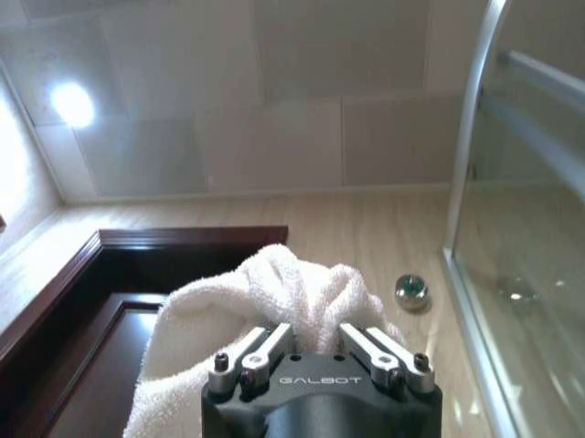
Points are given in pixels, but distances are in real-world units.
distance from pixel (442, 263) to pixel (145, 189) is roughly 52 inches
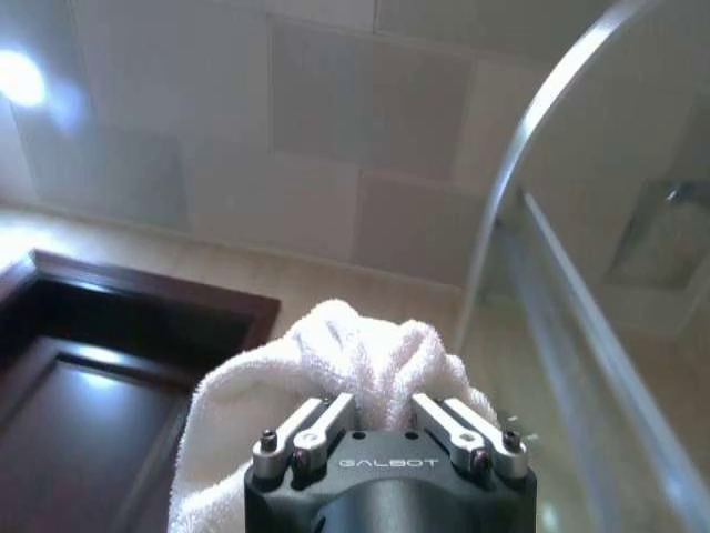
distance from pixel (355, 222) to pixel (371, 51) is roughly 17 inches
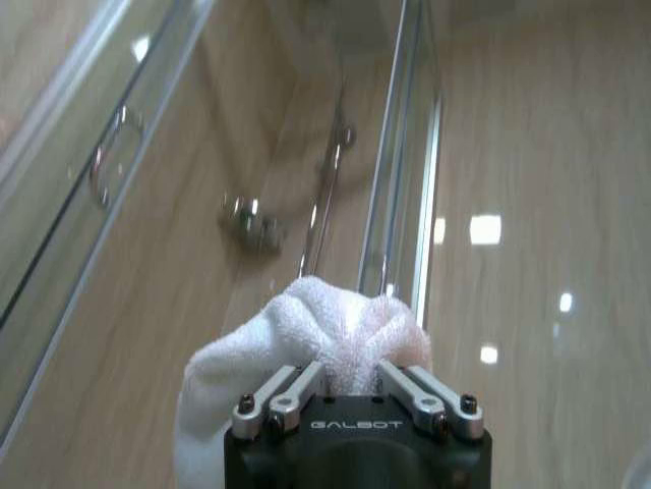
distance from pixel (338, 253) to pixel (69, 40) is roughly 38 inches
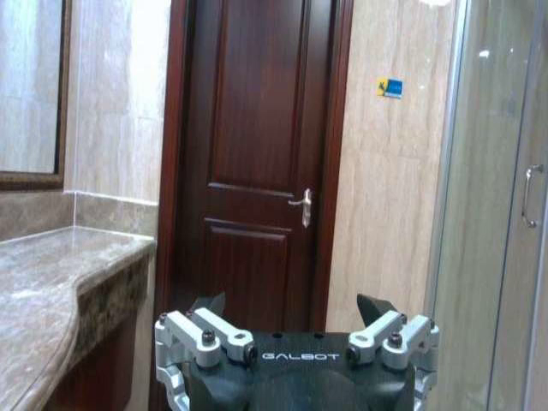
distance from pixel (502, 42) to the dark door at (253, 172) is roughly 45 inches
